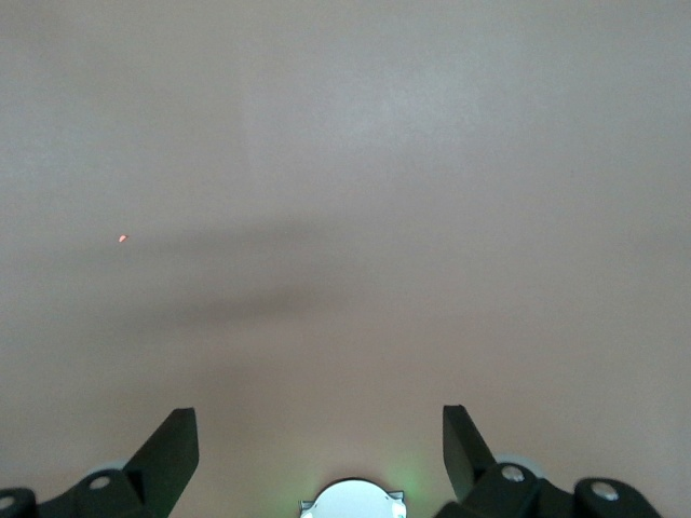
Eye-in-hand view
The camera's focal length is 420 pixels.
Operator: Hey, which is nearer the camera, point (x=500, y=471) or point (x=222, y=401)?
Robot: Point (x=500, y=471)
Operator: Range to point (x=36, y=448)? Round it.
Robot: 70 cm
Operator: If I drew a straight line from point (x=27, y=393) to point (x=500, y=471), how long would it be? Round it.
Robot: 82 cm
